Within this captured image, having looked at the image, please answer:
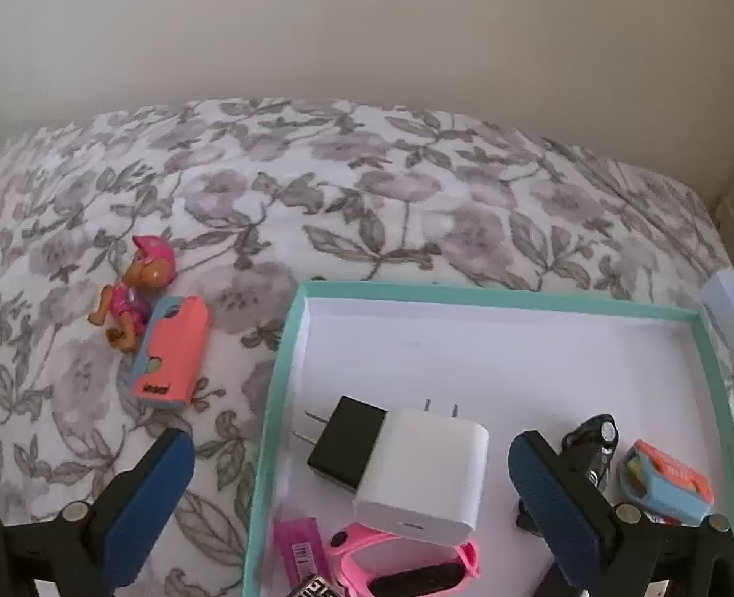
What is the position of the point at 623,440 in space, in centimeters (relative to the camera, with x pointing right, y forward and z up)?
(15.7, 18.0, -8.3)

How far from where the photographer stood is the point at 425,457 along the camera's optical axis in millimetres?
121

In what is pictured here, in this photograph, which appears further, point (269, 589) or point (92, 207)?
point (92, 207)

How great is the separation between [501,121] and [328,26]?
0.240 metres

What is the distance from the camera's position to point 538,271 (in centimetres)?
25.8

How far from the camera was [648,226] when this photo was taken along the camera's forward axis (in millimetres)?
300

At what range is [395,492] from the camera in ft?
0.363

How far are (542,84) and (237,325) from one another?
0.425 meters

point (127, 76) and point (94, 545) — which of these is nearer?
point (94, 545)

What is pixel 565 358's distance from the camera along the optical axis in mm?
213

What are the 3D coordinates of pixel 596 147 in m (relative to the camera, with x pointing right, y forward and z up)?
(0.301, 0.402, 0.201)

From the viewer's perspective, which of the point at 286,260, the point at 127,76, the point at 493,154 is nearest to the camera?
the point at 286,260

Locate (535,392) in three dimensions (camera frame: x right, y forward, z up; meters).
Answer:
(0.098, 0.200, -0.053)

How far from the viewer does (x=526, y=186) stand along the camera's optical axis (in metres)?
0.316

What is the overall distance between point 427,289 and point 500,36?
1.127 feet

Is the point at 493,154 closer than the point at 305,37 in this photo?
Yes

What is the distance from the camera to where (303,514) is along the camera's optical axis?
0.527ft

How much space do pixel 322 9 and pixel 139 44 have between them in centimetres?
27.9

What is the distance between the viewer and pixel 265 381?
20.5 centimetres

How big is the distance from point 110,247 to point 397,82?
0.363 metres

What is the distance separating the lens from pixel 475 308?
0.218 metres

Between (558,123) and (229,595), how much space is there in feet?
1.793

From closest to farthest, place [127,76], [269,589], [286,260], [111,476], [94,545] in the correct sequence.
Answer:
[94,545]
[269,589]
[111,476]
[286,260]
[127,76]
